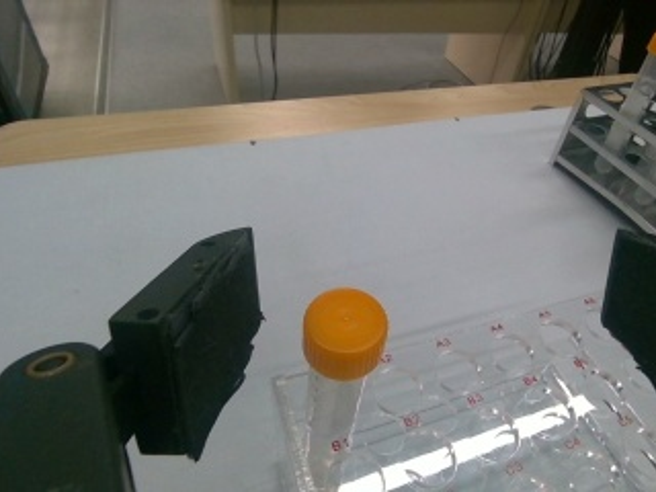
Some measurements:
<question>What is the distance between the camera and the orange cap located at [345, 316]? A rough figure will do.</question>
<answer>4 inches</answer>
